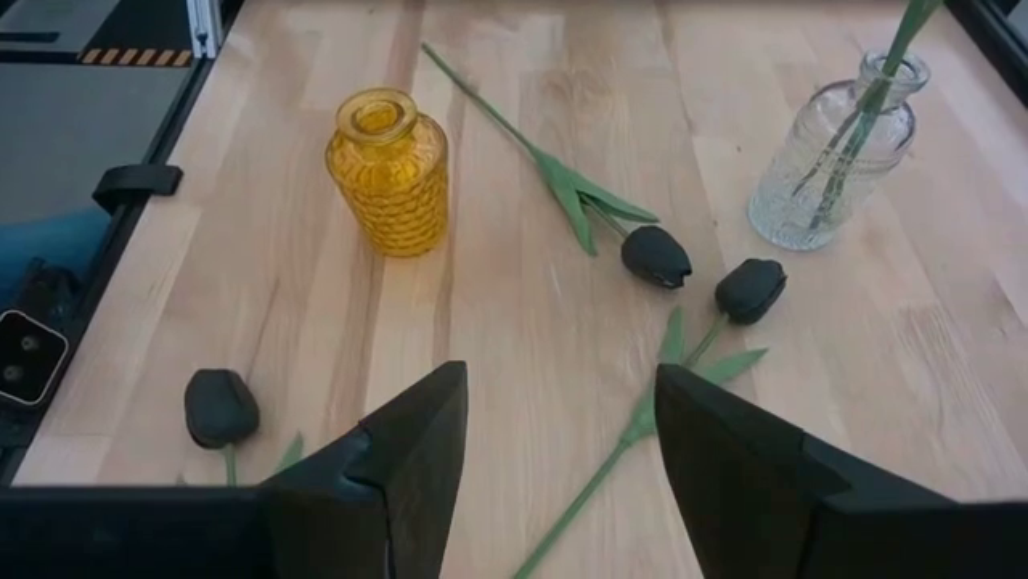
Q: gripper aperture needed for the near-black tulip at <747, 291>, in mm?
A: 29
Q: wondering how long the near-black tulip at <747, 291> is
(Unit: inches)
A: 2
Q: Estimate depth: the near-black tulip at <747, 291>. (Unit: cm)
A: 31
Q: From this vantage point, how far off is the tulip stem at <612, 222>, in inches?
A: 14
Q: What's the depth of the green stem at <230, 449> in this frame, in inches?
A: 11
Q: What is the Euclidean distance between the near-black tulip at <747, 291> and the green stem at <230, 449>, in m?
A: 0.31
